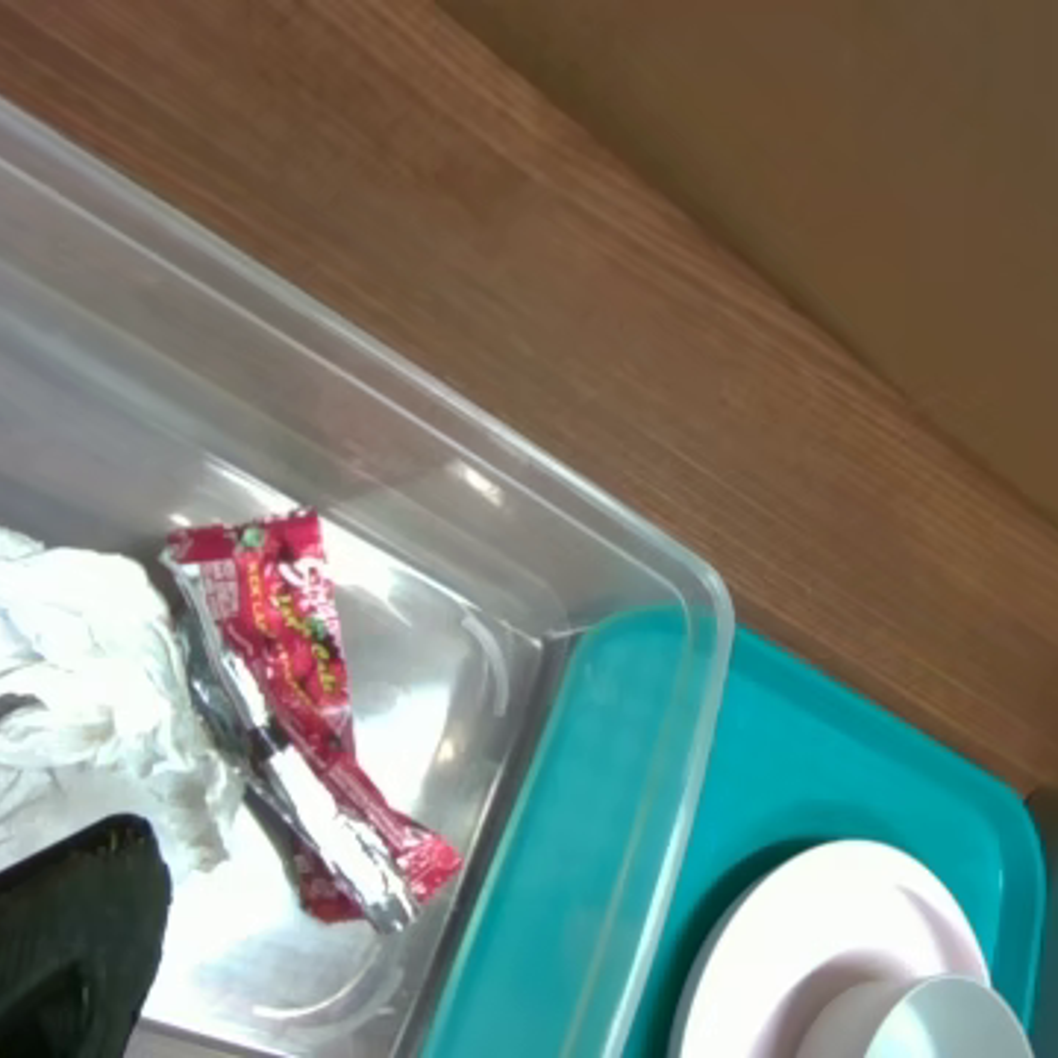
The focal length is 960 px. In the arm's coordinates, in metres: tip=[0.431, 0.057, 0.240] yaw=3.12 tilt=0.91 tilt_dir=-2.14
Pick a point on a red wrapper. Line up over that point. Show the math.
Red wrapper: at (260, 559)
Going straight down, the gripper lands at: (183, 823)
Gap right in the picture ≈ 0.010 m
Gap up in the picture ≈ 0.078 m
Picture right, in the arm's axes = (cos(yaw), sin(yaw)) = (cos(3.12), sin(3.12)) = (-1.000, 0.022)
Picture up, in the arm's axes = (-sin(yaw), cos(yaw)) = (-0.022, -1.000)
Move = gap right * picture right + gap up * picture up = 0.010 * (-1.000, 0.022) + 0.078 * (-0.022, -1.000) = (-0.012, -0.078) m
Goal = tip + move = (0.431, 0.057) + (-0.012, -0.078) = (0.419, -0.021) m
Length of the move = sqrt((-0.012)^2 + (-0.078)^2) = 0.079 m
Lined up before the move (within 0.02 m)? 0.079 >= 0.02, so no
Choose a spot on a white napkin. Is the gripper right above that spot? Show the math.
White napkin: at (51, 627)
Going straight down, the gripper lands at: (183, 823)
Gap right in the picture ≈ -0.042 m
Gap up in the picture ≈ 0.053 m
Picture right, in the arm's axes = (cos(yaw), sin(yaw)) = (cos(3.12), sin(3.12)) = (-1.000, 0.022)
Picture up, in the arm's axes = (-sin(yaw), cos(yaw)) = (-0.022, -1.000)
Move = gap right * picture right + gap up * picture up = -0.042 * (-1.000, 0.022) + 0.053 * (-0.022, -1.000) = (0.041, -0.054) m
Goal = tip + move = (0.431, 0.057) + (0.041, -0.054) = (0.472, 0.003) m
Length of the move = sqrt(0.041^2 + (-0.054)^2) = 0.068 m
Lined up (within 0.02 m)? 0.068 >= 0.02, so no
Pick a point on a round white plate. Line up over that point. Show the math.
Round white plate: at (847, 921)
Going straight down, the gripper lands at: (183, 823)
Gap right in the picture ≈ 0.282 m
Gap up in the picture ≈ -0.041 m
Picture right, in the arm's axes = (cos(yaw), sin(yaw)) = (cos(3.12), sin(3.12)) = (-1.000, 0.022)
Picture up, in the arm's axes = (-sin(yaw), cos(yaw)) = (-0.022, -1.000)
Move = gap right * picture right + gap up * picture up = 0.282 * (-1.000, 0.022) + (-0.041) * (-0.022, -1.000) = (-0.281, 0.047) m
Goal = tip + move = (0.431, 0.057) + (-0.281, 0.047) = (0.150, 0.104) m
Length of the move = sqrt((-0.281)^2 + 0.047^2) = 0.285 m
Lined up before the move (within 0.02 m)? 0.285 >= 0.02, so no
